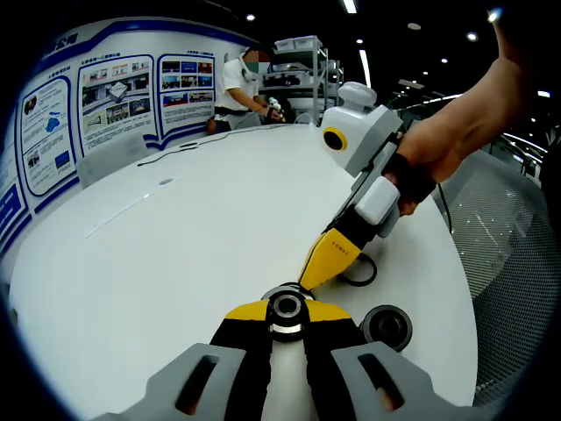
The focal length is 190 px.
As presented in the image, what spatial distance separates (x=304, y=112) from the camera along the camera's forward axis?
7.529 ft

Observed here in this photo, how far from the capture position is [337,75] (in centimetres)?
262.2

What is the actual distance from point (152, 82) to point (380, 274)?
8.132ft

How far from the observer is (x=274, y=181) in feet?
1.194

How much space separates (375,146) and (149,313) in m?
0.255

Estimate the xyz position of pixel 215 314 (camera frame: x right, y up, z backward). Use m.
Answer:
(-0.057, -0.082, -0.130)

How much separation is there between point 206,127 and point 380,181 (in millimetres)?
2761

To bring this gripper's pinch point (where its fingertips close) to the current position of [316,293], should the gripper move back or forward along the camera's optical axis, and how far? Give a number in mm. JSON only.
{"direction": "forward", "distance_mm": 35}

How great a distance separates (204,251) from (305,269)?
0.412 ft

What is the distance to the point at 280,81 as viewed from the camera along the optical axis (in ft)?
6.650

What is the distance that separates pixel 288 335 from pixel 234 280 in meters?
0.078

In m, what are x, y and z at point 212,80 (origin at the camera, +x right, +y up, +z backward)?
(-1.030, 1.948, -2.005)

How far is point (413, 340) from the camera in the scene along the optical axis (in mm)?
96

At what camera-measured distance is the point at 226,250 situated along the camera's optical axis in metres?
0.198

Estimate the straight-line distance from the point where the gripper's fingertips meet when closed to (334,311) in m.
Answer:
0.036

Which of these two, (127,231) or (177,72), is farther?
(177,72)

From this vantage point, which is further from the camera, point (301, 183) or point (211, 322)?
point (301, 183)

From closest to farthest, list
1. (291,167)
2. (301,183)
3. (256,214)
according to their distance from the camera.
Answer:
1. (256,214)
2. (301,183)
3. (291,167)

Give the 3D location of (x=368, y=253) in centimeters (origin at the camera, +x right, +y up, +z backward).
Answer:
(9.6, -4.3, -19.1)

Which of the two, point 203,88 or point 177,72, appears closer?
point 177,72

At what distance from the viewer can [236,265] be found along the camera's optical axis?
7.07 inches

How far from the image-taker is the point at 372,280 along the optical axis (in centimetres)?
15.7

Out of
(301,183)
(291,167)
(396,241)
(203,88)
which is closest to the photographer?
(396,241)

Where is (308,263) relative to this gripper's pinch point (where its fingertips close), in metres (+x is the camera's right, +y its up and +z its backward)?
(0.014, 0.024, -0.011)

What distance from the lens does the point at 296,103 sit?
2.315 meters

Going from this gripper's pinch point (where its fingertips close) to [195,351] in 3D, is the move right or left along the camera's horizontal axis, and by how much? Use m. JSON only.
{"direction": "left", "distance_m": 0.036}

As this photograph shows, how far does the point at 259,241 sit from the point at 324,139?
0.435ft
